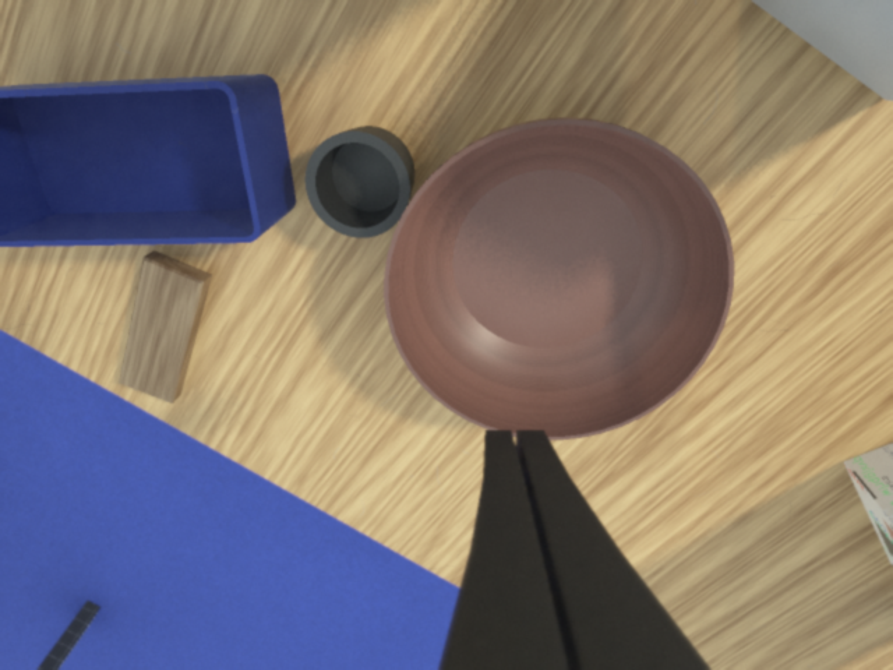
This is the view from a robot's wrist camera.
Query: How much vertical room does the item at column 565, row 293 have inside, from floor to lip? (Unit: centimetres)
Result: 3.0
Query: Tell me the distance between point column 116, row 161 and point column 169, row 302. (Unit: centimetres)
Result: 5.0
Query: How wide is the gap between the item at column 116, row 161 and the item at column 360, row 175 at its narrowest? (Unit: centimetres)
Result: 1.1
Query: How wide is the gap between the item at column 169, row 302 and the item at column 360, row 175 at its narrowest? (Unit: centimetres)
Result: 5.6
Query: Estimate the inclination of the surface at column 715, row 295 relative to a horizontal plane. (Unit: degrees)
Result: 82
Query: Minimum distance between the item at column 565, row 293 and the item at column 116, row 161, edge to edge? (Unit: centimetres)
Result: 3.8
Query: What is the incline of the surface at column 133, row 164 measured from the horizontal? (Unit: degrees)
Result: 0
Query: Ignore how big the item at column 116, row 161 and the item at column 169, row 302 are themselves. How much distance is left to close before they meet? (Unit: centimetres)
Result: 1.2
